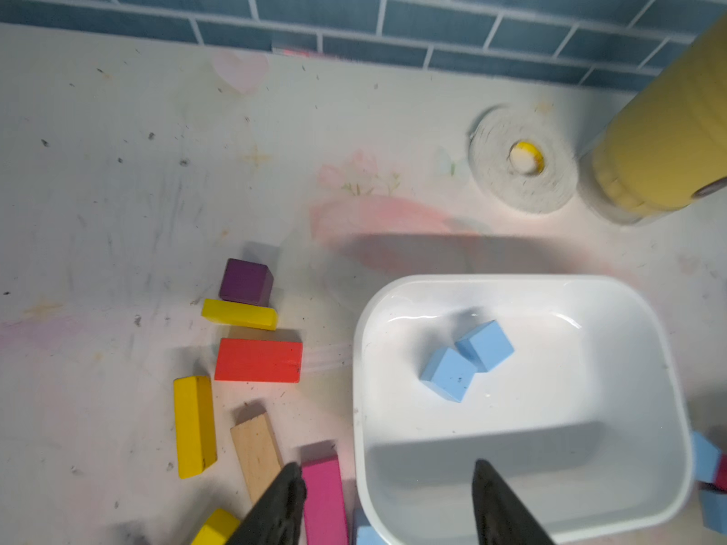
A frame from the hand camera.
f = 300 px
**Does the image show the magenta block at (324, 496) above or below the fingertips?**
In the image, the magenta block at (324, 496) is below the fingertips.

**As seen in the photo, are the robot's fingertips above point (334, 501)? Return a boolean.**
True.

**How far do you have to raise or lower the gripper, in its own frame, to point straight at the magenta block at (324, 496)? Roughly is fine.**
The gripper should go 0.14 metres down.

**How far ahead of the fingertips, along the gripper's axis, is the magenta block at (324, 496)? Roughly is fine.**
0.08 metres or so.

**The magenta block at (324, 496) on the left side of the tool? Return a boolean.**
True

